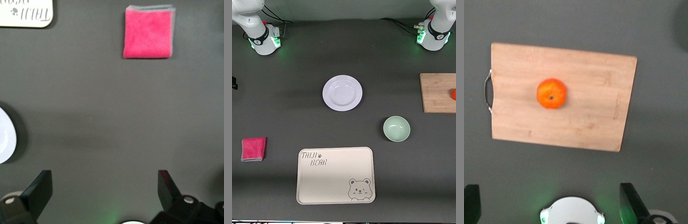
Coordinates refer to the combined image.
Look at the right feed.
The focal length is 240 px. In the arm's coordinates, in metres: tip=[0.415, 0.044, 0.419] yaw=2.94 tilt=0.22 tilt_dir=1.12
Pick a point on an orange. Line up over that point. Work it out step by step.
Orange: pixel (551, 93)
Spot straight below the gripper: (570, 82)
Offset right in the picture ≈ -0.040 m
Offset up in the picture ≈ -0.012 m
Picture right, in the arm's axes = (cos(yaw), sin(yaw)) = (cos(2.94), sin(2.94)) = (-0.980, 0.200)
Picture up, in the arm's axes = (-sin(yaw), cos(yaw)) = (-0.200, -0.980)
Move = offset right × picture right + offset up × picture up = -0.040 × (-0.980, 0.200) + (-0.012) × (-0.200, -0.980) = (0.042, 0.004) m
New position = tip + move = (0.415, 0.044) + (0.042, 0.004) = (0.457, 0.048) m
Length of the move = √(0.042² + 0.004²) = 0.042 m
Already lined up (within 0.02 m)? 0.042 ≥ 0.02, so no
